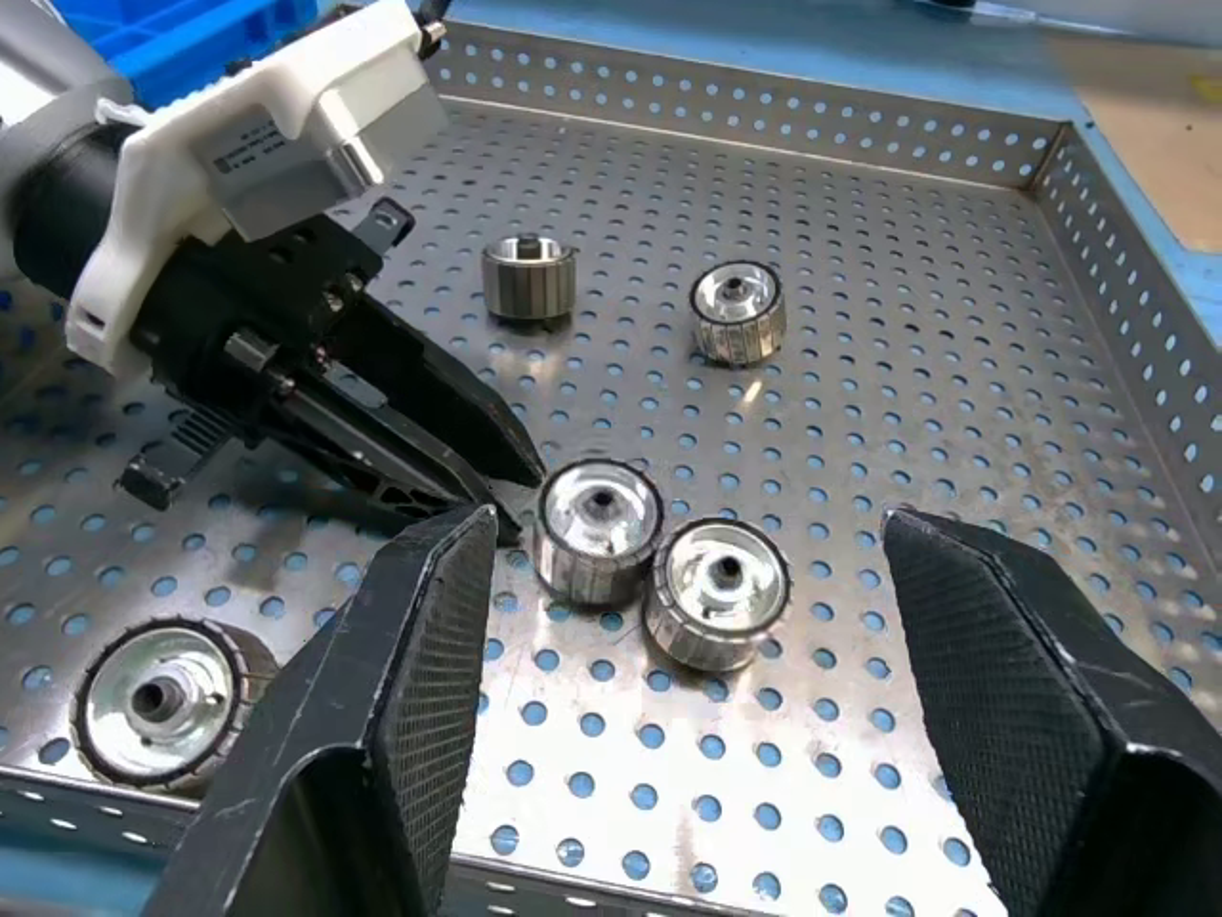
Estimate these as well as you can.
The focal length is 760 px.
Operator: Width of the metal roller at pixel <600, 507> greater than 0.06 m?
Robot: no
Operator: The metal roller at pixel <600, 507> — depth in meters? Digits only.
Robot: 0.213
